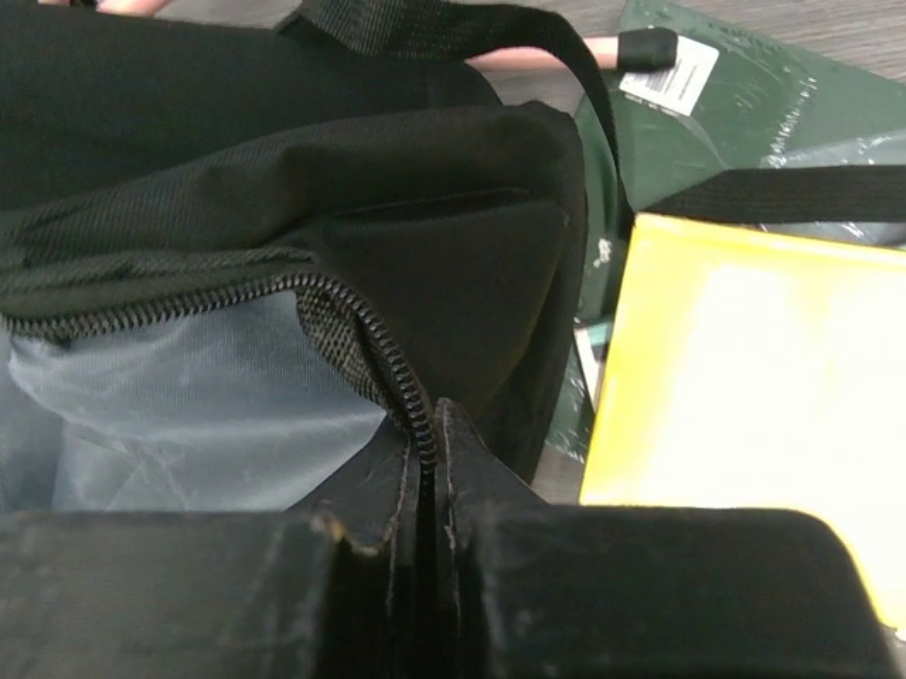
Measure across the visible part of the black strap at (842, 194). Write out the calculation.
Real size ≈ 2.5 cm
Endpoints: (841, 166), (844, 221)
Apparent size = √((844 − 841)² + (221 − 166)²) = 55 px
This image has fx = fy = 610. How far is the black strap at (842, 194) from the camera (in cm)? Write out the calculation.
Depth = focal length × real size ÷ apparent size = 610 × 2.5 ÷ 55 = 27.7 cm
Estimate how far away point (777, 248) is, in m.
0.250
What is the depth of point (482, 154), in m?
0.200
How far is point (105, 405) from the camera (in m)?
0.171
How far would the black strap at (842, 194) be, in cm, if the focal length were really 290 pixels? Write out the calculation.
Depth = focal length × real size ÷ apparent size = 290 × 2.5 ÷ 55 = 13.2 cm
